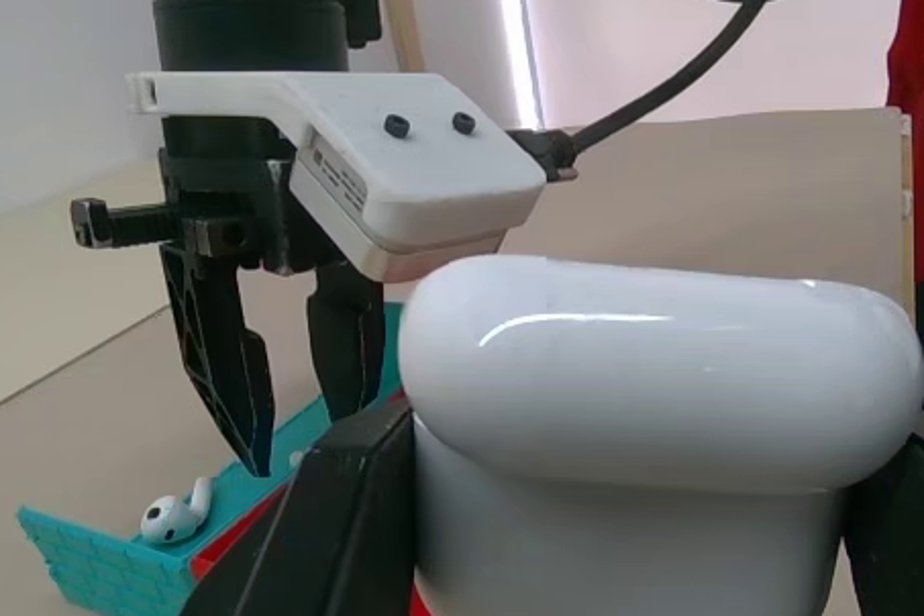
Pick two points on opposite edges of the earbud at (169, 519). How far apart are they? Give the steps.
True size ~ 2.3 cm
Opposite edges: (141, 534), (210, 499)
Apparent size = sqrt((210 - 141)**2 + (534 - 499)**2) = 77 px
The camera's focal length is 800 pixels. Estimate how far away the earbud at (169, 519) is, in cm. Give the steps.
Distance = focal length * true size / apparent size = 800 * 2.3 / 77 = 23.9 cm
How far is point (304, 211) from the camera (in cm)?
18.0
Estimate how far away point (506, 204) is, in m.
0.16
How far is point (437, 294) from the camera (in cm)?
7.3
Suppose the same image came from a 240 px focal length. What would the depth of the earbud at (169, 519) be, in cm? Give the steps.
Distance = focal length * true size / apparent size = 240 * 2.3 / 77 = 7.2 cm
